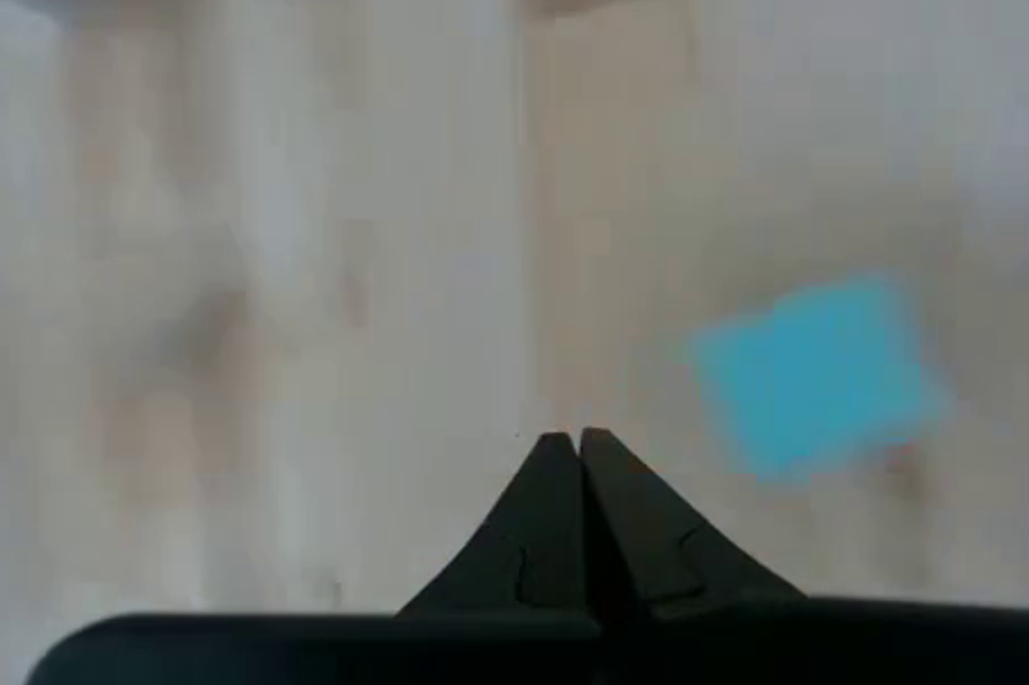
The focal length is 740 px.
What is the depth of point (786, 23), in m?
0.15
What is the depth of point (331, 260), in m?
0.22
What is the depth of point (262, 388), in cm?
24.0
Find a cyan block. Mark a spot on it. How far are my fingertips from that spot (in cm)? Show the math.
Where the fingertips would meet: at (558, 466), depth ≈ 10.9 cm
Cyan block: at (813, 372), depth ≈ 15.7 cm
Forward = object depth − fingertip depth = 15.7 − 10.9 = 4.8 cm
Right of the fingertips ≈ 5.9 cm
Down from the fingertips ≈ -1.2 cm
Straight-line distance = √(forward² + right² + down²) = √(4.8² + 5.9² + (-1.2)²) = 7.7 cm
